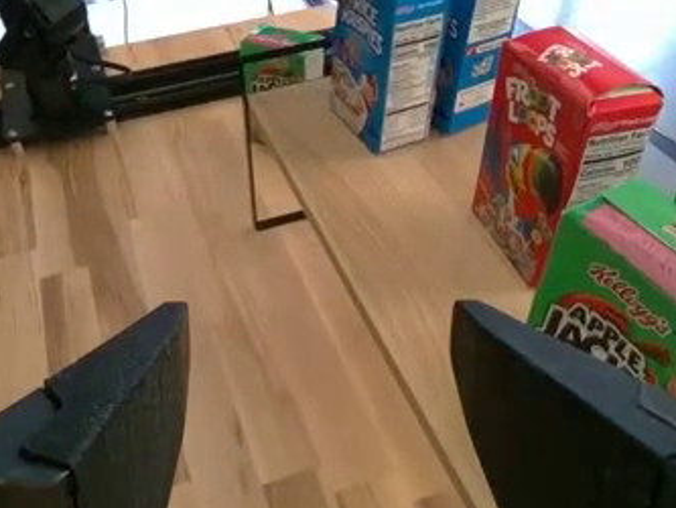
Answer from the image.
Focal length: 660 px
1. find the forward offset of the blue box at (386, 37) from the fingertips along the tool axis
Roughly 32.4 centimeters.
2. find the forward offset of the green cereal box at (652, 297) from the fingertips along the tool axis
Roughly 10.1 centimeters.
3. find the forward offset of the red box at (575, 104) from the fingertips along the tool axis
Roughly 20.5 centimeters.
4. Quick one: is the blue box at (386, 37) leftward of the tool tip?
No.
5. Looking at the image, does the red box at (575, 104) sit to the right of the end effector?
Yes.
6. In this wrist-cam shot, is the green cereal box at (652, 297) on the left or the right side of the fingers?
Right.
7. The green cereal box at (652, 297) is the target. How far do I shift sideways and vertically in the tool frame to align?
Right 12.0 centimeters / down 4.8 centimeters.
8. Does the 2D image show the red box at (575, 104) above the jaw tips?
Yes.
